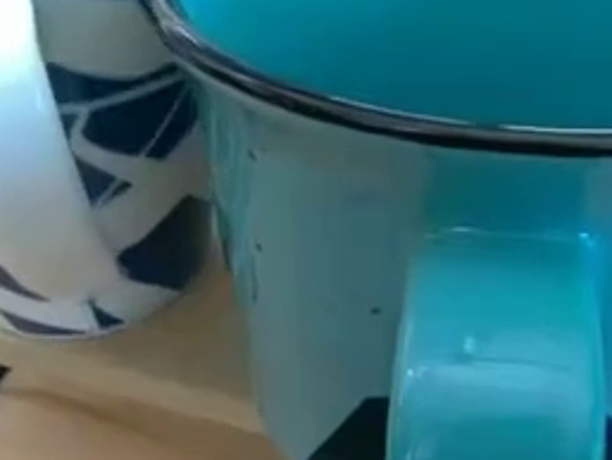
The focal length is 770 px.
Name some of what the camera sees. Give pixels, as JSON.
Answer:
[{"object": "teal coffee mug", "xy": [527, 137]}]

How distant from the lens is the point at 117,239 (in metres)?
0.154

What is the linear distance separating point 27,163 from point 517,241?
2.65 inches

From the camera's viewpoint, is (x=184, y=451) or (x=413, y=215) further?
(x=184, y=451)

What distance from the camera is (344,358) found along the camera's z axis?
0.114m

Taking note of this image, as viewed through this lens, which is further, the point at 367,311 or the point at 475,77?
the point at 475,77

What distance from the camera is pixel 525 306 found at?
0.272 ft

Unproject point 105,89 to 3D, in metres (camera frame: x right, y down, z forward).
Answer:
(-0.032, -0.023, 0.133)

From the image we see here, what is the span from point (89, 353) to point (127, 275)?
34 mm

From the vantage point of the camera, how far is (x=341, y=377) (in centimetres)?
11.7

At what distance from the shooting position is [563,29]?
0.165m

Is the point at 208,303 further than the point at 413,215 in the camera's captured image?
Yes

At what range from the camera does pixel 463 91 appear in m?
0.177

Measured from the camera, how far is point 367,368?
11.2cm

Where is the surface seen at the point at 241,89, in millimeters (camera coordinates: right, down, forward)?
(-7, -16, 94)

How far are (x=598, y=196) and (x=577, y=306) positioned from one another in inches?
0.55

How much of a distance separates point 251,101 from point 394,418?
4.1cm

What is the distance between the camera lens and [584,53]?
0.536ft
